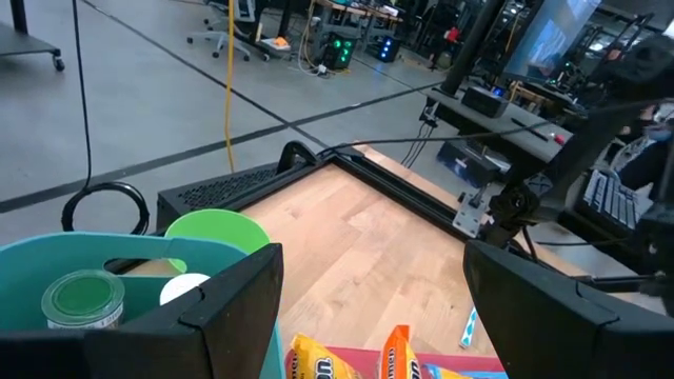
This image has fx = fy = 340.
Checking: how far is point 190,151 from my camera right now, in m?
Answer: 2.11 m
How far away from the viewer does point 603,118 sit, in m?
Answer: 0.50 m
Estimate the camera's range to point 218,95. Report lengths in m.
Answer: 2.91 m
Depth order question: does point 321,70 come after point 280,107 going away from the camera? (Y/N)
Answer: Y
Using depth, how far is point 391,131 from point 190,151, in m?
Answer: 2.18 m
How far back from the lens is point 365,239, in m?
Answer: 0.57 m
What's the depth to point 391,131, in m?
Answer: 3.66 m
